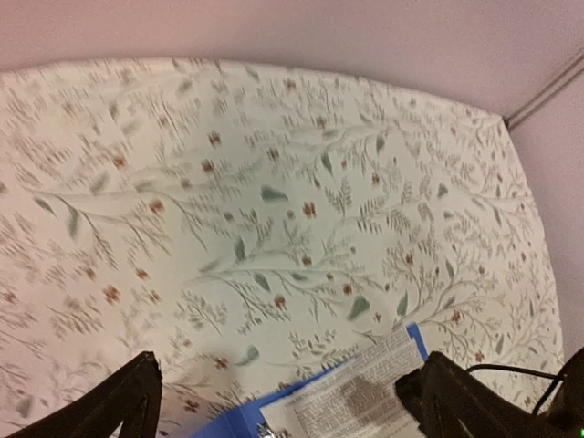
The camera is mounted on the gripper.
Input: From the wrist cam's point of view, where is the blue folder at (238, 423) relative to the gripper's aim, horizontally and vertically? (Unit: cm)
Output: Left by 5.0 centimeters, down by 20.2 centimeters.
Input: How far is the blue folder at (238, 423) in front of your fingers, counting only the gripper's forward direction? (Unit: cm)
Output: Roughly 8.1 centimeters.
